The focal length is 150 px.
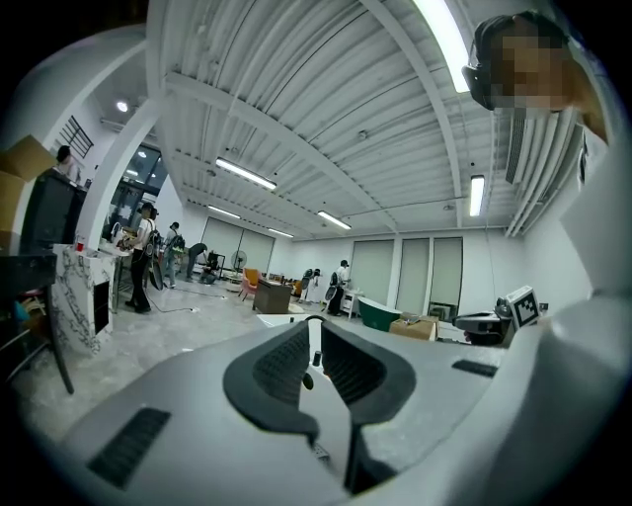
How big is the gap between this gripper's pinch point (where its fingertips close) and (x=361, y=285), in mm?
5017

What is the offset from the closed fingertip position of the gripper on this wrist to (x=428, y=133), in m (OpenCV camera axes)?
(1.365, -1.462, 1.148)

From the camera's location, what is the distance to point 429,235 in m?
3.543

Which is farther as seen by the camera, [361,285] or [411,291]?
[361,285]

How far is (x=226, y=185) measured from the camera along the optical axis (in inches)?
136.05

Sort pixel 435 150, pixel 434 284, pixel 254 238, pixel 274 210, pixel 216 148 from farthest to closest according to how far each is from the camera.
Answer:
pixel 254 238 → pixel 274 210 → pixel 434 284 → pixel 216 148 → pixel 435 150

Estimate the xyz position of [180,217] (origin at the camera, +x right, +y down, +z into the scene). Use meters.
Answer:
(-5.041, -1.194, 4.363)

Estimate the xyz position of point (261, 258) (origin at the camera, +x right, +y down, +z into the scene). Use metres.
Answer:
(-2.162, 0.349, 5.764)

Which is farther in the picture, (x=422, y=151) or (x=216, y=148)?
(x=216, y=148)

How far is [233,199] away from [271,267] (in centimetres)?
288.8

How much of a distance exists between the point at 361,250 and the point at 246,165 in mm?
4242

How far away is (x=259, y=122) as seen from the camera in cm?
143.5

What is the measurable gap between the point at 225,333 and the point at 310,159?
2.793 meters

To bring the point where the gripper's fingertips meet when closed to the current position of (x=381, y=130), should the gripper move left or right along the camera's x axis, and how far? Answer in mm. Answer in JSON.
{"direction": "right", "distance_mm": 820}

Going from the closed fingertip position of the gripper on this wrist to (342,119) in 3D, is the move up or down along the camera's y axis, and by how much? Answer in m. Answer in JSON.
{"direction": "up", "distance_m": 1.629}

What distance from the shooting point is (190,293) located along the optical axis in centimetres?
283.4

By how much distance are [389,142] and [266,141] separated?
71.25 inches

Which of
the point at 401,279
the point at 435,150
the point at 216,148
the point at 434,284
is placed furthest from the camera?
the point at 401,279

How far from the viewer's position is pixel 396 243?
4.175 metres

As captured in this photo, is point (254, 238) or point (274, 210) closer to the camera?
point (274, 210)

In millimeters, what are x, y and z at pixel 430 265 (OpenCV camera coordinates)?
(3073, 417, 3372)

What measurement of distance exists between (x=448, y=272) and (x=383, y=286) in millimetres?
1880

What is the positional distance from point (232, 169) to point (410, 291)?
5.027 meters

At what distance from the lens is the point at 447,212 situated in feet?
8.690

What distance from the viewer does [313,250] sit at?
20.338 ft

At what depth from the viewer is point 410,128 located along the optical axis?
1297mm

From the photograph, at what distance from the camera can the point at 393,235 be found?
4.309 meters
